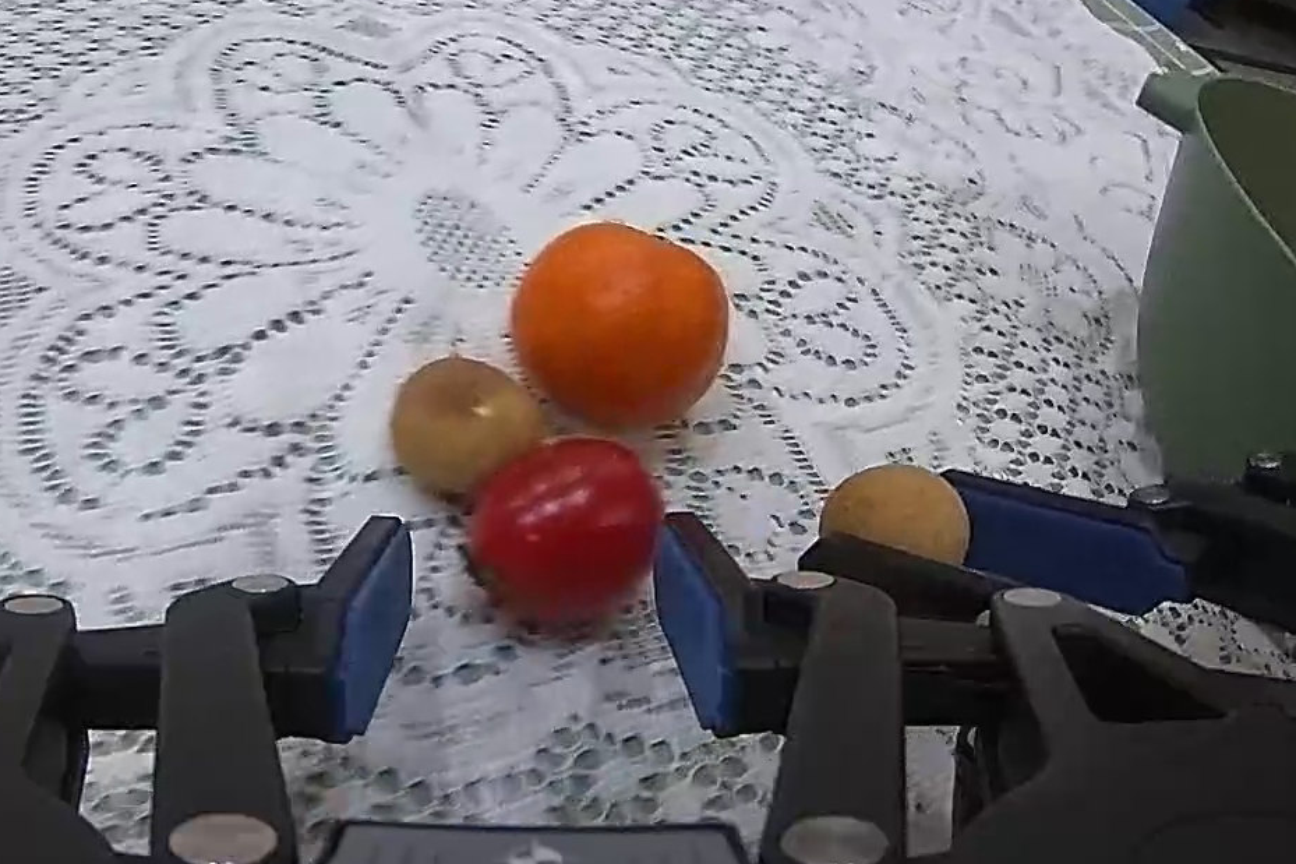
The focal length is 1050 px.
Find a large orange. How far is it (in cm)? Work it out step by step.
Pixel: (621, 321)
Edges: (520, 280), (715, 377)
Size in pixels = √((715 - 520)² + (377 - 280)²) = 218 px
Real size ≈ 4.3 cm
Depth = focal length × real size / size in pixels = 1050 × 4.3 / 218 = 20.7 cm
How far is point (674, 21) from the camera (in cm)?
38.8
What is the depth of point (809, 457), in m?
0.226
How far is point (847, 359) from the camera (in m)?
0.256
